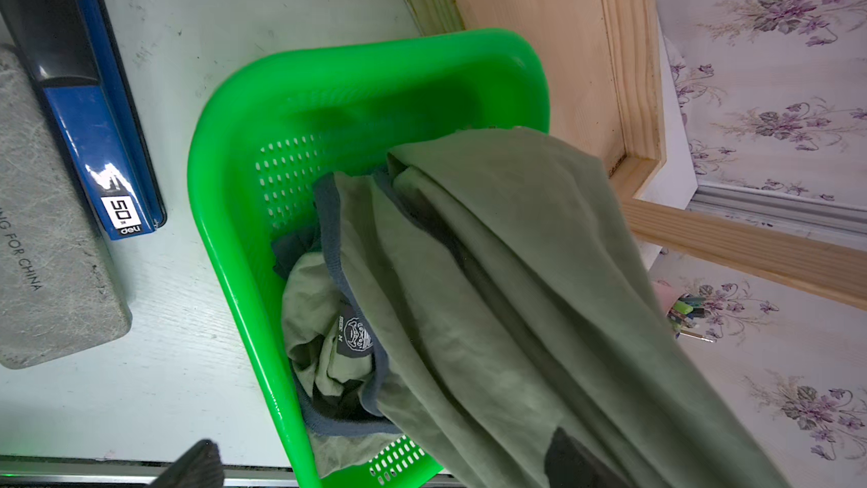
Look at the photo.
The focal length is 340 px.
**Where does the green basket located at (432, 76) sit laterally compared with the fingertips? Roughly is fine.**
3 cm right

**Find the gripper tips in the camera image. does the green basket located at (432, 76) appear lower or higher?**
higher

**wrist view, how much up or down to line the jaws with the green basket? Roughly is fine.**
9 cm up

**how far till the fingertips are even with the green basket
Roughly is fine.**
~20 cm

